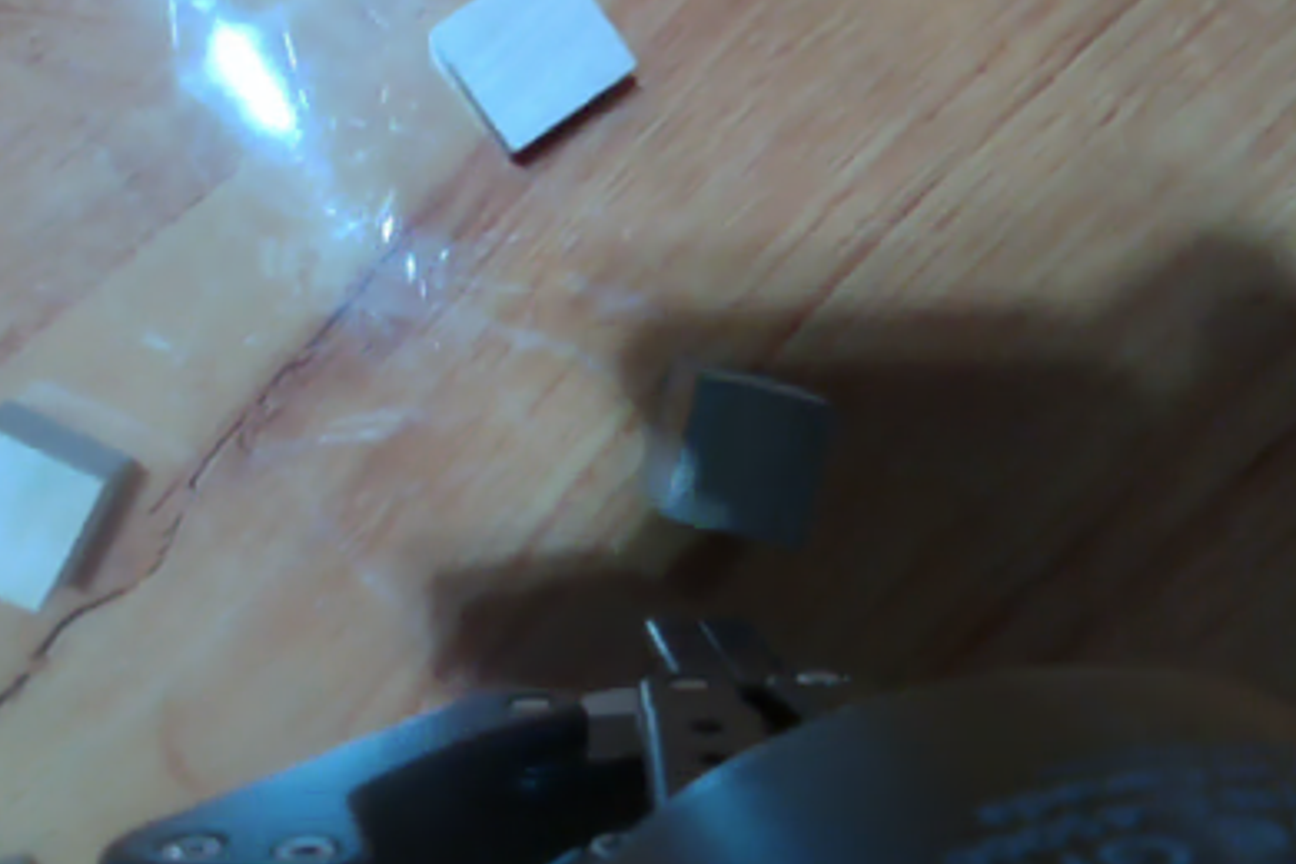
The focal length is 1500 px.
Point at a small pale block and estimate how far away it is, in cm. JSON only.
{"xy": [530, 48], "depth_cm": 29.1}
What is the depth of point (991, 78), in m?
0.323
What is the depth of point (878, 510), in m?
0.330
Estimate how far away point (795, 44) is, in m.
0.322
